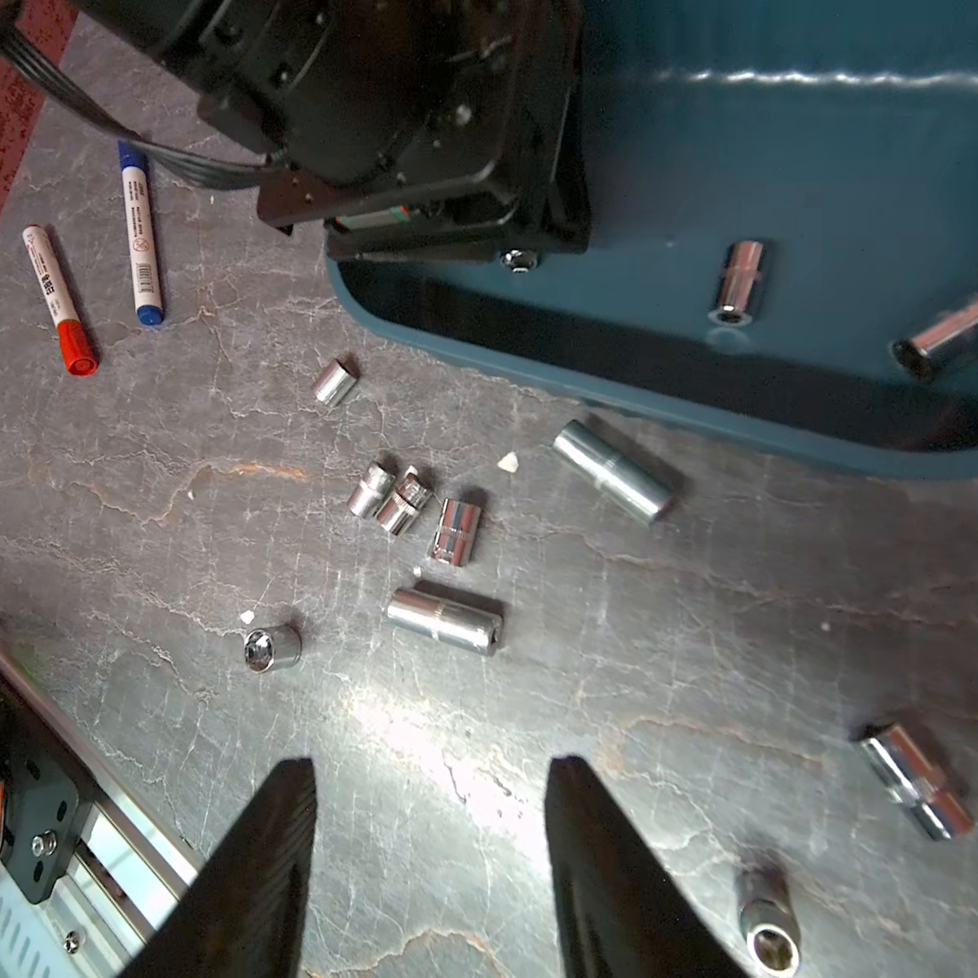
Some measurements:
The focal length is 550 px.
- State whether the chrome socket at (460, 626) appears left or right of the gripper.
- right
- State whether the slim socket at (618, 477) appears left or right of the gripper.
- right
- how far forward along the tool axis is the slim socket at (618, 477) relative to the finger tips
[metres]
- 0.126 metres
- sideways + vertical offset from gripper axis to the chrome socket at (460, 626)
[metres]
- right by 0.015 metres / down by 0.063 metres
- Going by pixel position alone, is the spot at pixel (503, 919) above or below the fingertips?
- below
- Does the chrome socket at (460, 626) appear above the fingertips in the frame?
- yes
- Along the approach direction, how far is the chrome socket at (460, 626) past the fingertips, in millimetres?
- 115 millimetres
